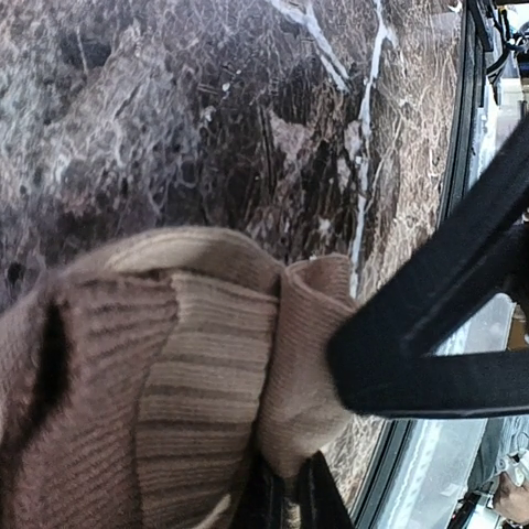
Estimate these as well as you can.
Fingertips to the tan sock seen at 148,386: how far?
about 0.052m

